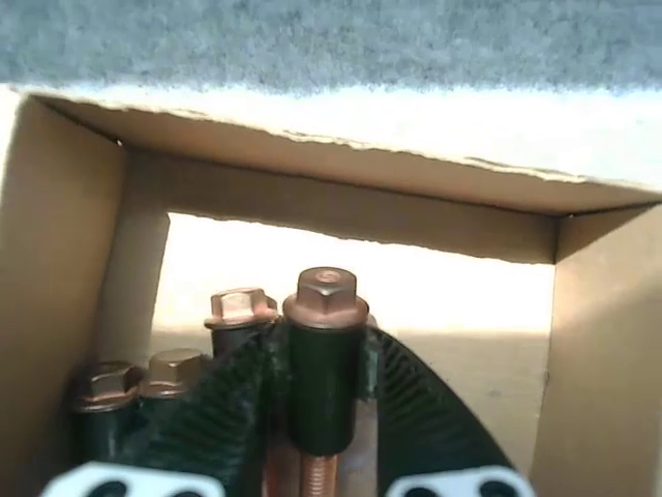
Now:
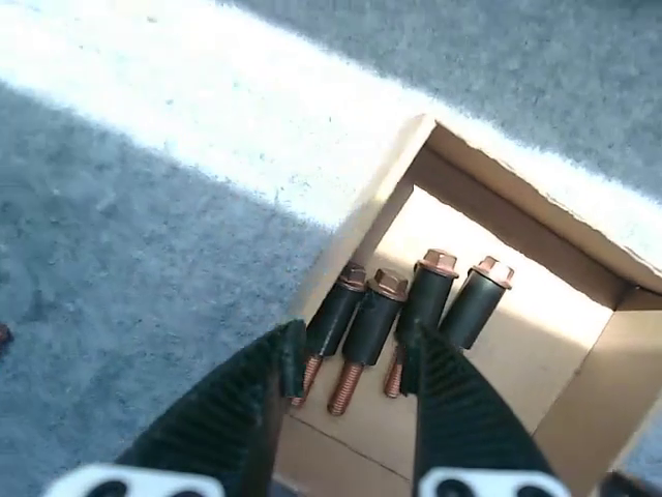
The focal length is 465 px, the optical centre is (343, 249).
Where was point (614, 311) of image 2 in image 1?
[555, 264]
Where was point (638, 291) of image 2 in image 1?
[573, 220]
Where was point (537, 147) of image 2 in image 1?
[325, 88]
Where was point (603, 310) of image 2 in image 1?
[538, 269]
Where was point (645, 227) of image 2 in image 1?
[537, 129]
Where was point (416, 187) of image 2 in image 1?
[173, 215]
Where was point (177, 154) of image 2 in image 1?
out of view
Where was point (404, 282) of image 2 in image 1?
[194, 359]
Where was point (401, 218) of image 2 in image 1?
[174, 266]
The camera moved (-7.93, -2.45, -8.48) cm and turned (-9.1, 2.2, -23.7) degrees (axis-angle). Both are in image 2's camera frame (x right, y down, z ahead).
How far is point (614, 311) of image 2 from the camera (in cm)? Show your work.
Match in image 1: (555, 264)
Lens distortion: small
Corrected for the turn = (555, 264) rotated by (9.1, -2.2, 23.7) degrees = (524, 271)
Disparity in x = 524 − 614 = -90 px
Pixels from centre = 524 − 343 = 181 px
Depth = (focal length × move right − pixels from centre × move ahead) / disparity = (465 × (-7.93) − 181 × (-8.48)) / (-90) = (-3687.45 − (-1534.88)) / (-90) = -2152.57 / (-90) = 23.9 cm
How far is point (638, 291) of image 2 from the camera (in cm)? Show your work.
Match in image 1: (573, 220)
Lens distortion: small
Corrected for the turn = (573, 220) rotated by (9.1, -2.2, 23.7) degrees = (560, 239)
Disparity in x = 560 − 638 = -78 px
Pixels from centre = 560 − 343 = 217 px
Depth = (focal length × move right − pixels from centre × move ahead) / disparity = (465 × (-7.93) − 217 × (-8.48)) / (-78) = (-3687.45 − (-1840.16)) / (-78) = -1847.29 / (-78) = 23.7 cm
